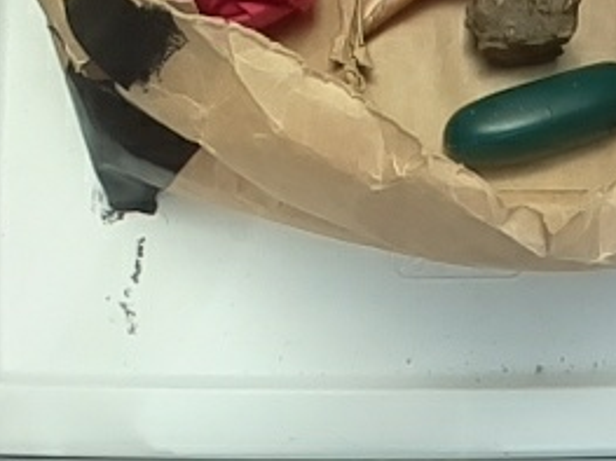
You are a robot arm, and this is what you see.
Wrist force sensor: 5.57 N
The spot at pixel (457, 356) is how far from the rock at pixel (518, 15)? [centimetres]
12.2cm

what depth is the rock at pixel (518, 15) at
[centimetres]
26.2cm

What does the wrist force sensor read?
The wrist force sensor reads 5.57 N.

How far does the camera sit from the spot at pixel (457, 356)? [centimetres]
28.1cm

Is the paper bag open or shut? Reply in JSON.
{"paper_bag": "open"}

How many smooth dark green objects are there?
There is one smooth dark green object.

Any idea how far point (139, 22) is from point (132, 291)? [centimetres]
14.3cm

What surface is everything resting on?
It is a smooth white surface with some dark specks and smudges.

